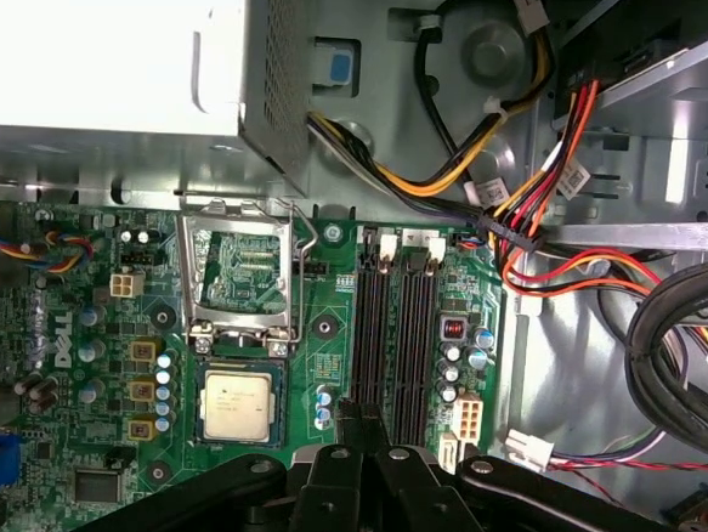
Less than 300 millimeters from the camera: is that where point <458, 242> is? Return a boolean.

True

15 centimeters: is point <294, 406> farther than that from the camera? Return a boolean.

True

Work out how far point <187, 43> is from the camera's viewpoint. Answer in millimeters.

Roughly 75 millimeters

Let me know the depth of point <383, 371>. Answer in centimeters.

Roughly 22.0 centimeters

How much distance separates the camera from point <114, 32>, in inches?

Roughly 2.9 inches

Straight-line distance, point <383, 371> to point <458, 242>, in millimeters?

Roughly 67 millimeters

